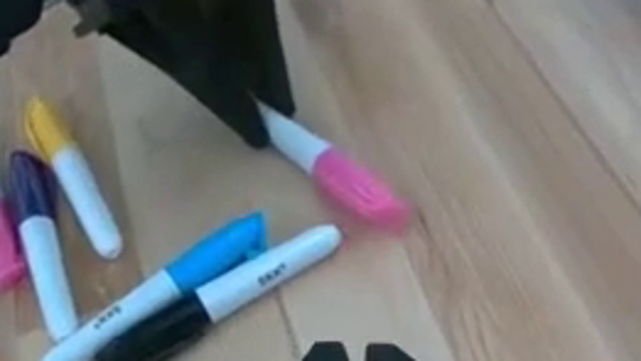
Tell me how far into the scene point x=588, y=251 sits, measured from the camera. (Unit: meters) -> 0.260 meters.
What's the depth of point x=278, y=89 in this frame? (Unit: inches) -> 11.7 inches.
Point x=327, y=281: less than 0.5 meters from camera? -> Yes.
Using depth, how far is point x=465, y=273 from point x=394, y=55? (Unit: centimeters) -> 10.6 centimeters.
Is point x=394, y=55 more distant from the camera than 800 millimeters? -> No.
